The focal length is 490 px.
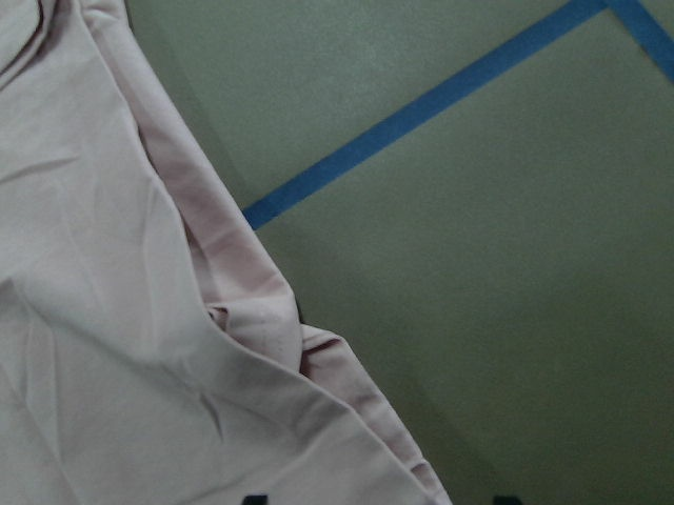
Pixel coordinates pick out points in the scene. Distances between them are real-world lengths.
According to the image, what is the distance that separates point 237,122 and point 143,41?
63 mm

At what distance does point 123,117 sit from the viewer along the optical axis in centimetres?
21.2

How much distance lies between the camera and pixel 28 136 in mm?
221

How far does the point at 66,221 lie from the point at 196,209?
58 millimetres

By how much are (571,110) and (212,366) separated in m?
0.16

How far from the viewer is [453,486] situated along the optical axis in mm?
166

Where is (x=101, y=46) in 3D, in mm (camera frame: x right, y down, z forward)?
(-107, -92, 220)

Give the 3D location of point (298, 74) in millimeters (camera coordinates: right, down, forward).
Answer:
(-17, -74, 202)

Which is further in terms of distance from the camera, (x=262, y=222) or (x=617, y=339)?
(x=262, y=222)

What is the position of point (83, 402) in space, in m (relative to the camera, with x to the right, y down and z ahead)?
(-0.102, 0.061, 0.195)

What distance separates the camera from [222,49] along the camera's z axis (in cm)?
21.1

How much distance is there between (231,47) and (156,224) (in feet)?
0.27

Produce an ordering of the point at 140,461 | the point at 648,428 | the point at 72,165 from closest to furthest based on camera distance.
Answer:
1. the point at 648,428
2. the point at 140,461
3. the point at 72,165

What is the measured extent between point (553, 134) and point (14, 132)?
0.763 ft

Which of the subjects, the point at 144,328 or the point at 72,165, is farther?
the point at 72,165

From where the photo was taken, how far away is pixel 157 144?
20.7cm

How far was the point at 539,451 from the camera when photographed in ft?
0.54

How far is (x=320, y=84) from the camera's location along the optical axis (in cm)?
20.0

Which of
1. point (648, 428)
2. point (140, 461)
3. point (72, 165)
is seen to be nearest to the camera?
point (648, 428)

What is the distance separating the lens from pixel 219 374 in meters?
0.18

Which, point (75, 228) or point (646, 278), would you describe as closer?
point (646, 278)

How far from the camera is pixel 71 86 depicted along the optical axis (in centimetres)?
22.0

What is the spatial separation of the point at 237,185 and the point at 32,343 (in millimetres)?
108
